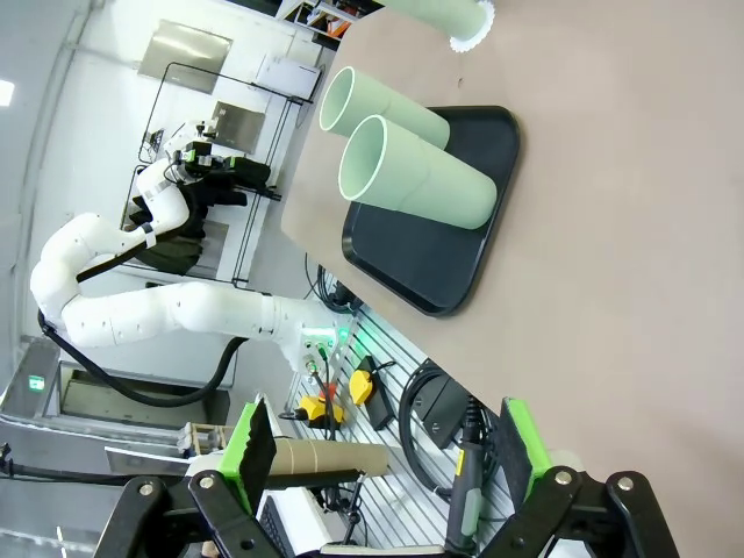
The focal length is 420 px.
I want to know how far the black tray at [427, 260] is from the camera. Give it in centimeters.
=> 51.9 cm.
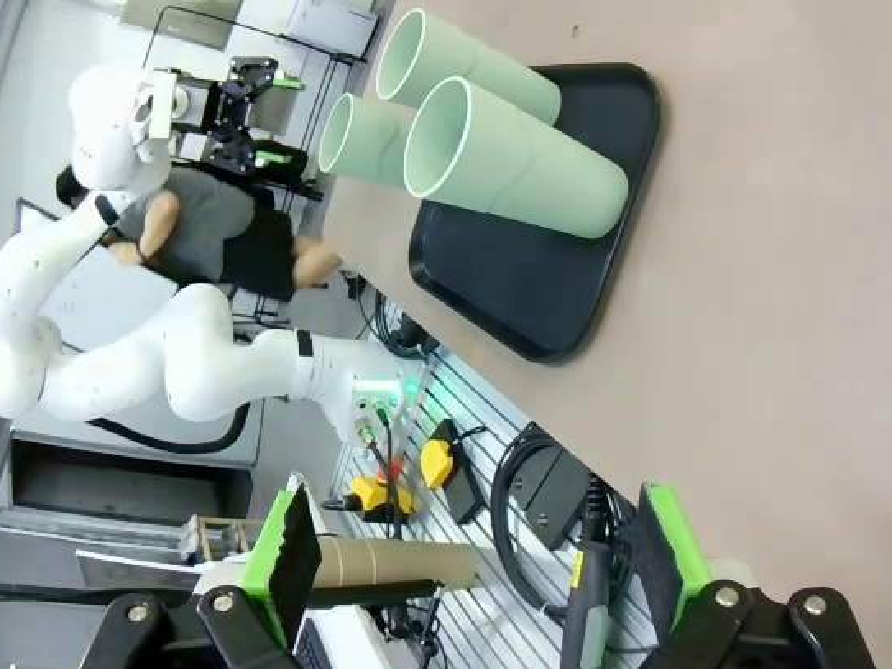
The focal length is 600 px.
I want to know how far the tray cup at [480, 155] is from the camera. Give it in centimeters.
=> 35.1 cm.
